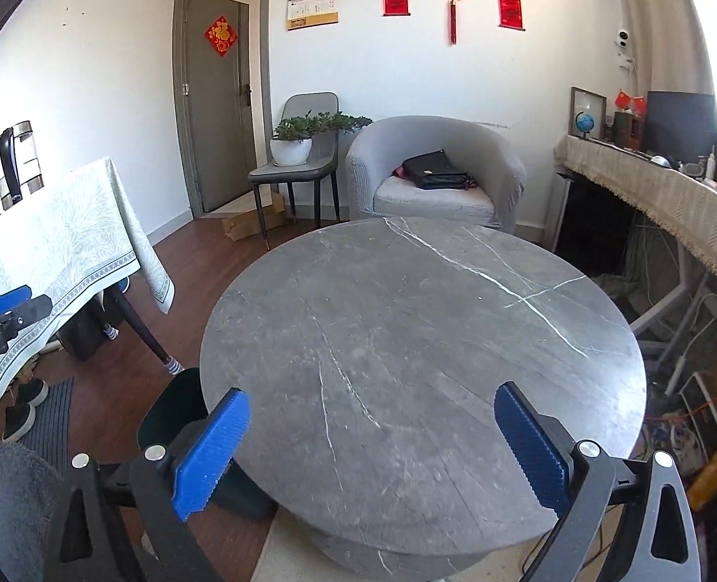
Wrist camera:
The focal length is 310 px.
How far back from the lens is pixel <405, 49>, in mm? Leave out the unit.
1255
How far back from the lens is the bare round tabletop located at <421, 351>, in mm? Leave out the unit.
253
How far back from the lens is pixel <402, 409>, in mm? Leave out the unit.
205
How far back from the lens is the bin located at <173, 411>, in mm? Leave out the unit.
509
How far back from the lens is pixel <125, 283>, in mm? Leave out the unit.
1372
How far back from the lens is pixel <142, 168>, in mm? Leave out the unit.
1607
